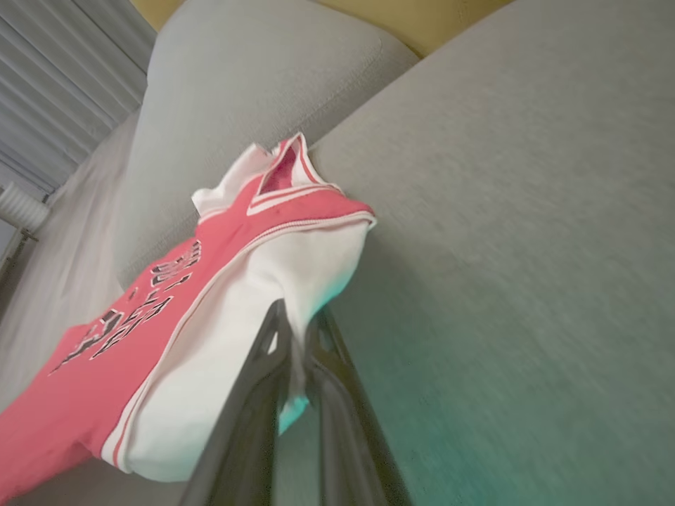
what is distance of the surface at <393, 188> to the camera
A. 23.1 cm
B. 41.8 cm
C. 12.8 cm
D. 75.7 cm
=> A.
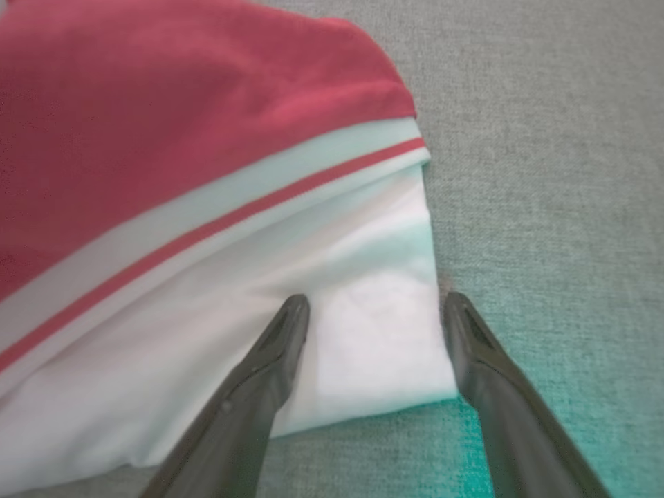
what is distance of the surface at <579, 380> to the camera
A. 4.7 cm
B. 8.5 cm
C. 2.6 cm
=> B.
